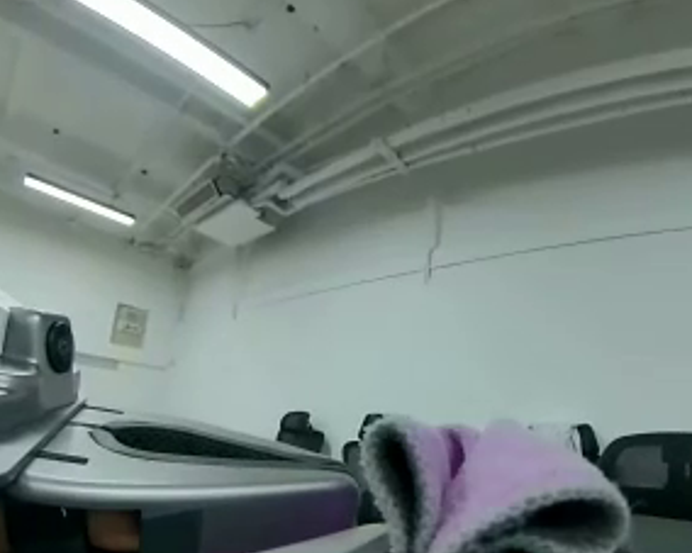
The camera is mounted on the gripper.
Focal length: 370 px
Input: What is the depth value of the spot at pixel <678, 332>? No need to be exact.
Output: 1.2 meters.
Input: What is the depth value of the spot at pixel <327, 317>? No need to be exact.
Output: 2.9 meters.
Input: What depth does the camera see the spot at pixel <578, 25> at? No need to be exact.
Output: 1.9 meters.
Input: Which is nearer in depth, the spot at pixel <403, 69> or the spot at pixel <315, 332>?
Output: The spot at pixel <403, 69>.
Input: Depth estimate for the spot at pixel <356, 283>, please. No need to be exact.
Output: 2.8 meters.
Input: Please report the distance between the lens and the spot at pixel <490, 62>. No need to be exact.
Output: 2.2 meters.
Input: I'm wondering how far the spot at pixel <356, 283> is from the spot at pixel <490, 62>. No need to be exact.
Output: 1.8 meters.
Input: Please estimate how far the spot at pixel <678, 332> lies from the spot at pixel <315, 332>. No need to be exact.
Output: 2.5 meters.
